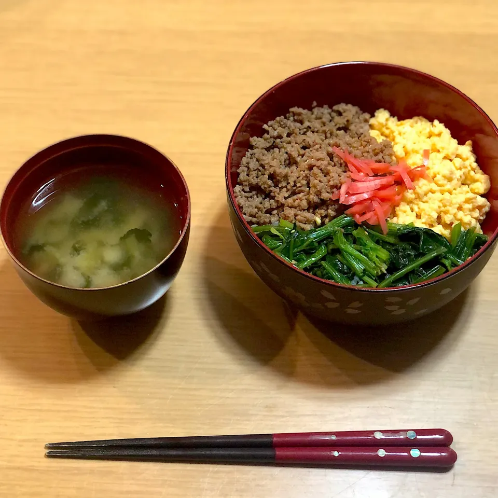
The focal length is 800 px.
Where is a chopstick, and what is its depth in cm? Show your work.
Pixel: (276, 455)
Opposite edges: (49, 452), (453, 458)
Size in pixels = sqrt((453 - 49)**2 + (458 - 452)**2) = 404 px
Real size ~ 21.1 cm
Depth = focal length * real size / size in pixels = 800 * 21.1 / 404 = 41.8 cm
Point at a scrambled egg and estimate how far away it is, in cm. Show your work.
Pixel: (442, 170)
Opposite edges: (383, 109), (479, 231)
Size in pixels = sqrt((479 - 383)**2 + (231 - 109)**2) = 155 px
Real size ~ 9.0 cm
Depth = focal length * real size / size in pixels = 800 * 9.0 / 155 = 46.5 cm
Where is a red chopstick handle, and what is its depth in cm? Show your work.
Pixel: (370, 455)
Opposite edges: (275, 454), (455, 457)
Size in pixels = sqrt((455 - 275)**2 + (457 - 454)**2) = 180 px
Real size ~ 9.4 cm
Depth = focal length * real size / size in pixels = 800 * 9.4 / 180 = 41.8 cm
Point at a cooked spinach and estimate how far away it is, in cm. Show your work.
Pixel: (371, 252)
Opposite edges: (263, 241), (472, 254)
Size in pixels = sqrt((472 - 263)**2 + (254 - 241)**2) = 209 px
Real size ~ 11.6 cm
Depth = focal length * real size / size in pixels = 800 * 11.6 / 209 = 44.4 cm
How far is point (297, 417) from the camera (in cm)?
43.6
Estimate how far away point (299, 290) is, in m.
0.421
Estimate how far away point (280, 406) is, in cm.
43.9
